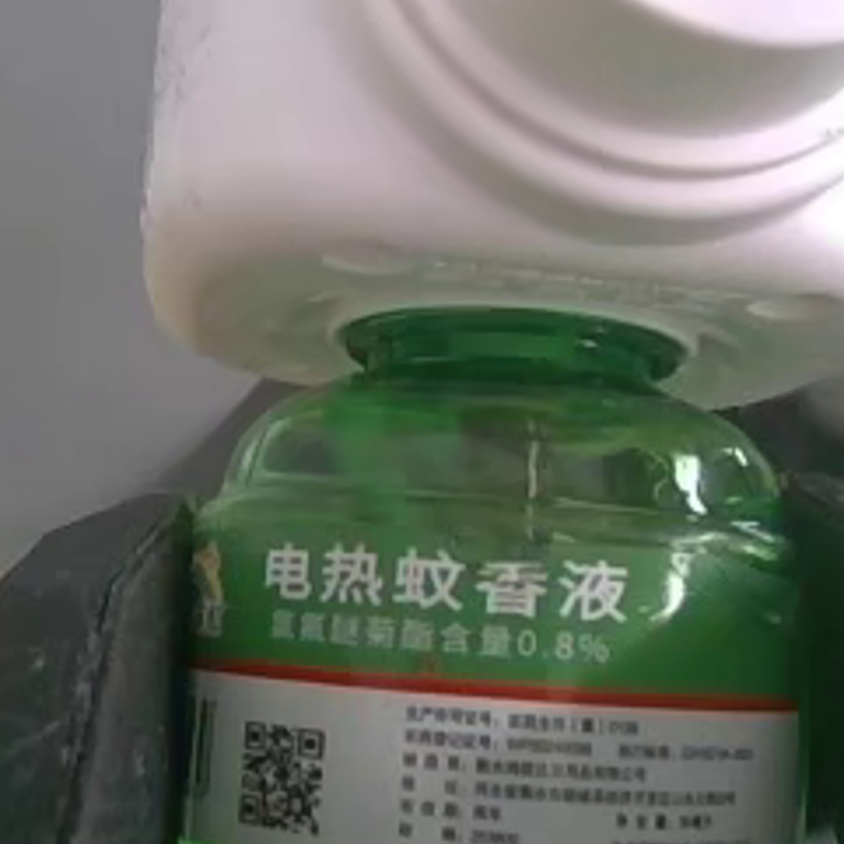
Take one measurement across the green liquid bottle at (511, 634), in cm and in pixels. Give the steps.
Physical size ≈ 3.8 cm
Edge pixels: (194, 620), (793, 648)
Apparent size = √((793 − 194)² + (648 − 620)²) = 600 px
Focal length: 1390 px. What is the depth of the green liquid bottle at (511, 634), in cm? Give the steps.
Distance = focal length × physical size / apparent size = 1390 × 3.8 / 600 = 8.8 cm
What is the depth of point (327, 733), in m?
0.084
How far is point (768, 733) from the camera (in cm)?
8.6
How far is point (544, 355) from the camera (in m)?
0.093
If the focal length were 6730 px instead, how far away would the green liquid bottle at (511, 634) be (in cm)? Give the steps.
Distance = focal length × physical size / apparent size = 6730 × 3.8 / 600 = 42.6 cm
